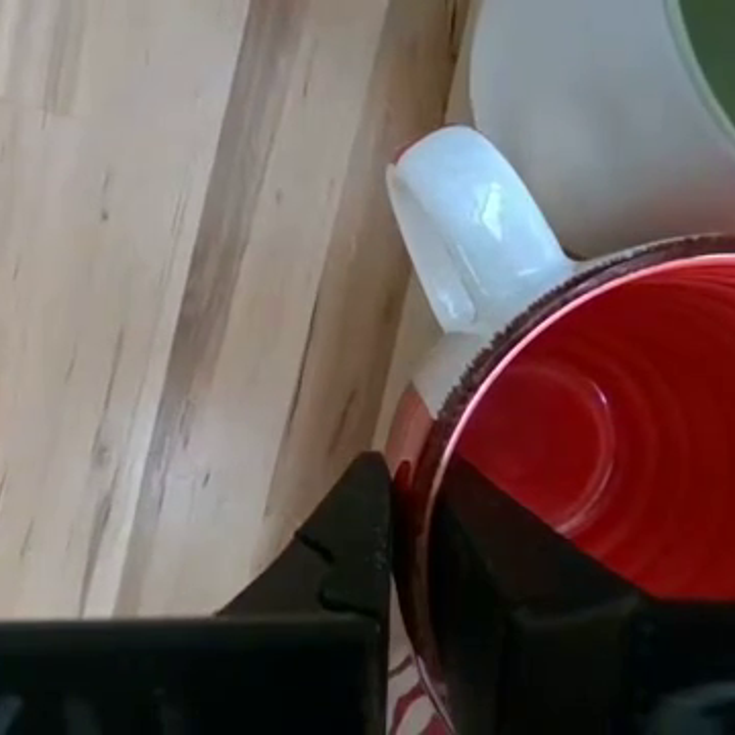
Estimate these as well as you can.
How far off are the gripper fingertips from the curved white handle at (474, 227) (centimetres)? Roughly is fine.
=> 4 cm
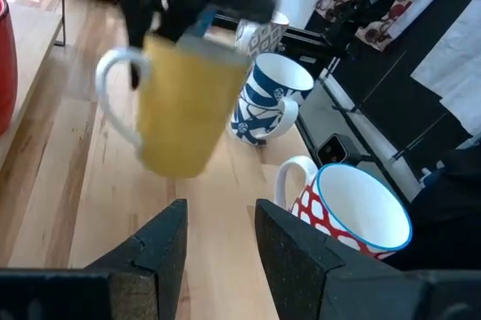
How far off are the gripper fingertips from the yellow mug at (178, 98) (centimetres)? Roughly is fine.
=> 14 cm
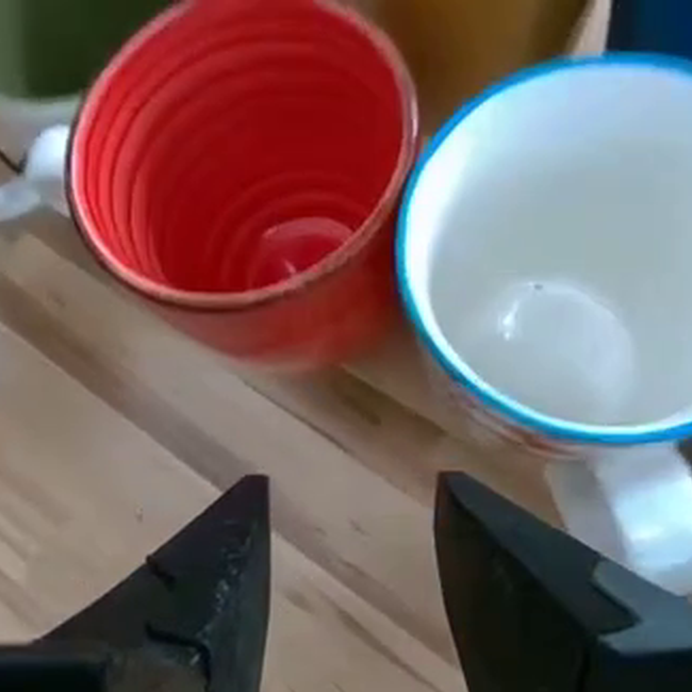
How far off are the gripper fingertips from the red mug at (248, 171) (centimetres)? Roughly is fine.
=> 15 cm
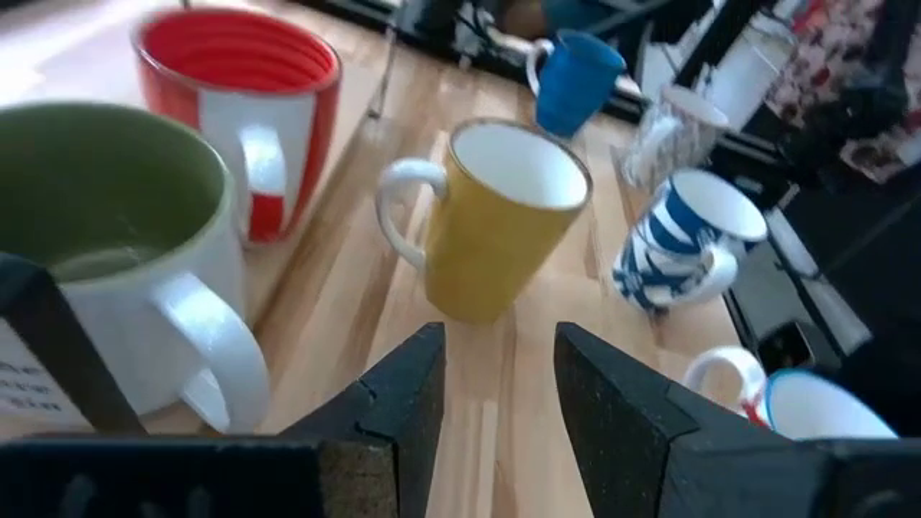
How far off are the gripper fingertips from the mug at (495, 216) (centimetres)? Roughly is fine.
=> 16 cm
